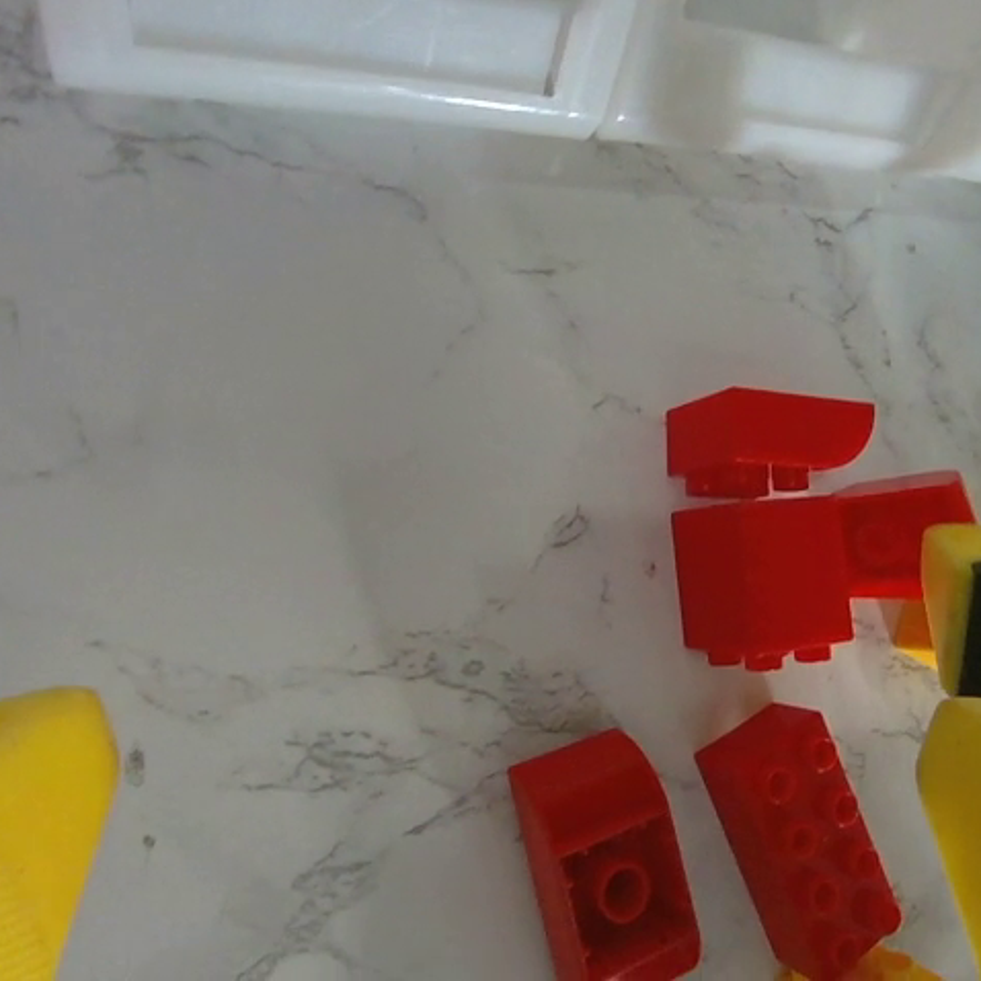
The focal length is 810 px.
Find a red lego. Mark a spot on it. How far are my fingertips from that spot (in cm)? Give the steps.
Where the fingertips would meet: at (516, 735), depth: about 9.5 cm
Red lego: at (590, 801), depth: about 18.6 cm
Ahead = object depth - fingertip depth = 18.6 - 9.5 = 9.1 cm
Right of the fingertips: about 1.8 cm
Down from the fingertips: about 4.4 cm
Straight-line distance = sqrt(ahead^2 + right^2 + down^2) = sqrt(9.1^2 + 1.8^2 + 4.4^2) = 10.3 cm
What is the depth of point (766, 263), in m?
0.251
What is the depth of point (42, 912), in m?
0.083
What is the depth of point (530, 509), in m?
0.212
